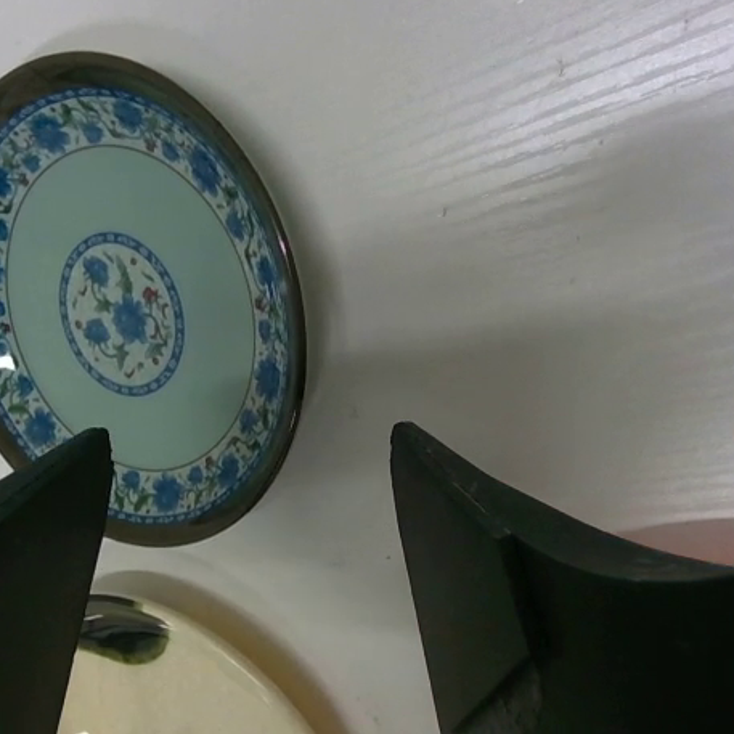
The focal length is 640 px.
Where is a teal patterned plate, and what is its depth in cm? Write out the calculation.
Position in the image: (118, 283)
Endpoints: (39, 59), (199, 538)
Apparent size = sqrt((199 - 39)**2 + (538 - 59)**2) = 505 px
Actual size ~ 15.0 cm
Distance = focal length * actual size / apparent size = 640 * 15.0 / 505 = 19.0 cm
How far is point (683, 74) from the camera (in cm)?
12.1
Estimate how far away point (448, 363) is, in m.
0.159
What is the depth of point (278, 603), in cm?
20.9
